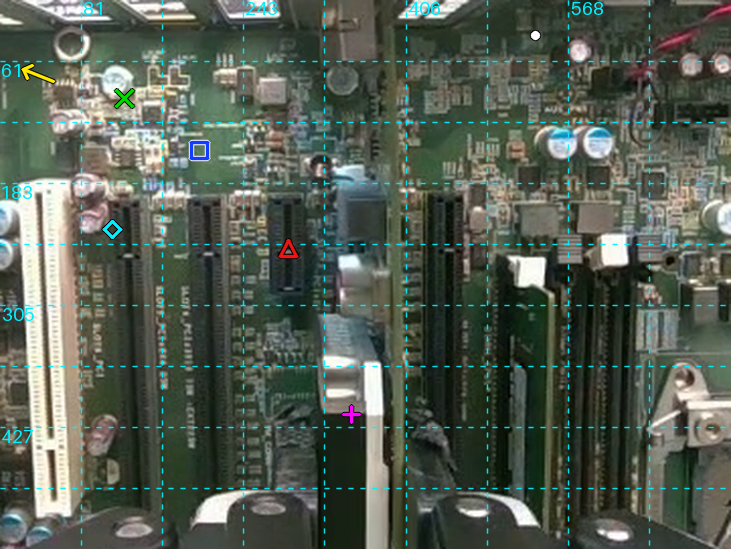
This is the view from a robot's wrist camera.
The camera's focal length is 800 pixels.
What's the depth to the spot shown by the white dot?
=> About 0.206 meters.
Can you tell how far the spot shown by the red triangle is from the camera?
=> About 0.207 meters.
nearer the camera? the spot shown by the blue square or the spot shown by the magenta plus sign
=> The spot shown by the magenta plus sign.
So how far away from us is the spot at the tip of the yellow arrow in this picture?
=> About 0.197 meters.
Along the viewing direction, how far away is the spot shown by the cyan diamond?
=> About 0.201 meters.
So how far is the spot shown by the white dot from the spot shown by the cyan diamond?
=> About 0.121 meters.
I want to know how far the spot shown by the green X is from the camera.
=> About 0.201 meters.
